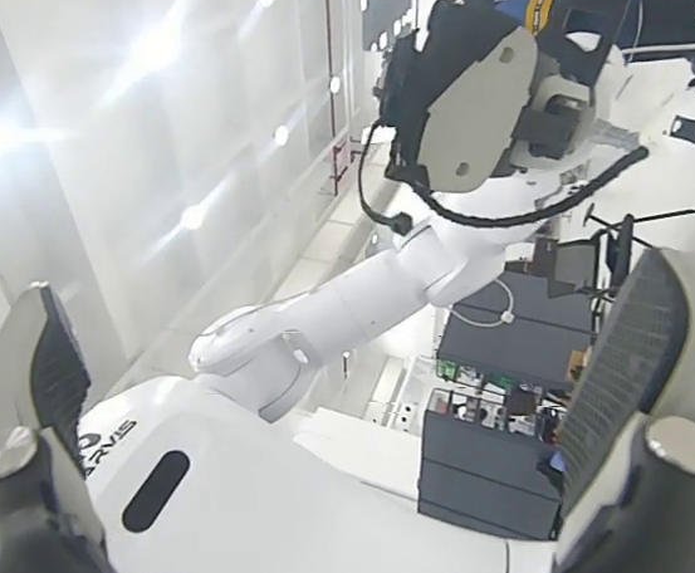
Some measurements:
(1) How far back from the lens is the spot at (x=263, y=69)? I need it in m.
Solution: 6.57 m
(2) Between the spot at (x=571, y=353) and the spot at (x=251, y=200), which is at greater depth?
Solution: The spot at (x=251, y=200)
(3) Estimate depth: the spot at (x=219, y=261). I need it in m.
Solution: 6.71 m
